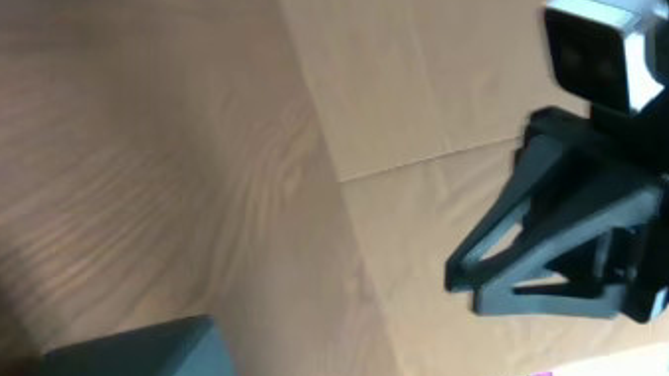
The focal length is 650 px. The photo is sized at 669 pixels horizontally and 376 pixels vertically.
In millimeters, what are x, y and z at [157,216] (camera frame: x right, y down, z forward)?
(-115, 20, 451)

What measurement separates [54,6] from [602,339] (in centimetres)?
91.6

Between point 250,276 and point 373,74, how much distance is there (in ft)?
1.502

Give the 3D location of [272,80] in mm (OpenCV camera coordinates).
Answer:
(-69, -125, 797)

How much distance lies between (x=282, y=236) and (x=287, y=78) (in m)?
0.267

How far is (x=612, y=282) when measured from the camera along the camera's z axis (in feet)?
0.852

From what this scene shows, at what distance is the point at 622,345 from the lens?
39.31 inches

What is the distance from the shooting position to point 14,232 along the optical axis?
32.3cm

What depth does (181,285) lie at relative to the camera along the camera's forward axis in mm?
452

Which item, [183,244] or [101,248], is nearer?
[101,248]

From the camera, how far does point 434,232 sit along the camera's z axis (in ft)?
3.271

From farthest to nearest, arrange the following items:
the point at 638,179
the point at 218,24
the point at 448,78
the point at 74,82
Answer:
1. the point at 448,78
2. the point at 218,24
3. the point at 74,82
4. the point at 638,179

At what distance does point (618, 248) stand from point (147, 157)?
319 millimetres

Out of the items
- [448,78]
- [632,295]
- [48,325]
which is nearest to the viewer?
[632,295]

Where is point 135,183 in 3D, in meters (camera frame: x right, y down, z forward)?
(-0.124, -0.002, 0.437)

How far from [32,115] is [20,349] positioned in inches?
4.84

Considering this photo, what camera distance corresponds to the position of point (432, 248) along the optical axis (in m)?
1.005

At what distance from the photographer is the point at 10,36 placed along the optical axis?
364mm

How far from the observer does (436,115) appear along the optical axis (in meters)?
0.943

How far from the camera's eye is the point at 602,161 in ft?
0.839

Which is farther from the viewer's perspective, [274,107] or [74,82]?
[274,107]

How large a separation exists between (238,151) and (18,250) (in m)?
0.320

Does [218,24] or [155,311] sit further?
[218,24]
